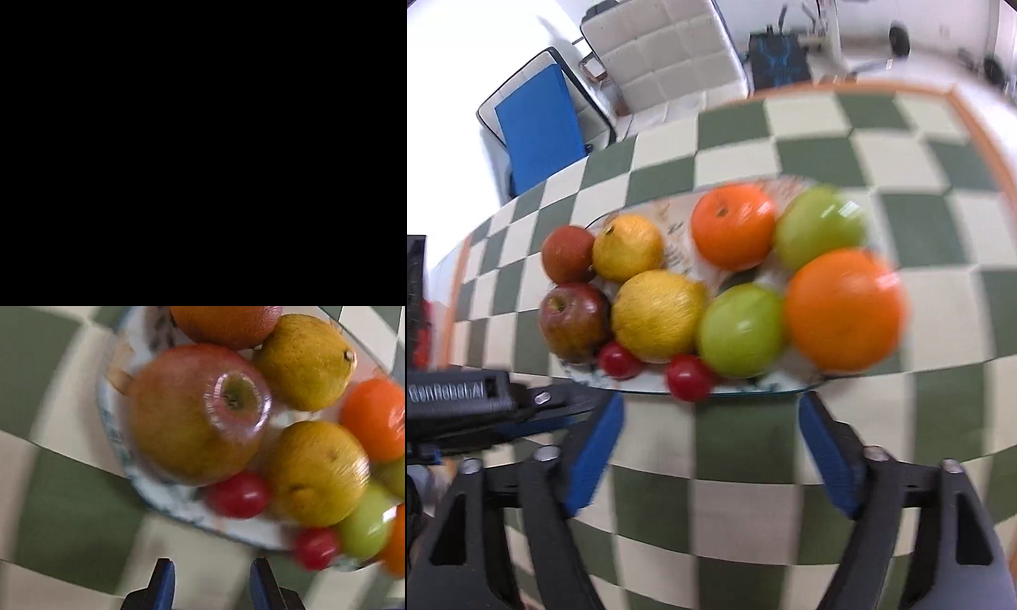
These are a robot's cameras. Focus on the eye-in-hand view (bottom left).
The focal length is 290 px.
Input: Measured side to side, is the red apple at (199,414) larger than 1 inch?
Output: Yes.
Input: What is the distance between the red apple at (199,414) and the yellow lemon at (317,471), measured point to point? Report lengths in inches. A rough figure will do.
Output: 3 inches.
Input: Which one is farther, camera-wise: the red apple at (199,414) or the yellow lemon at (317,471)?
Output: The yellow lemon.
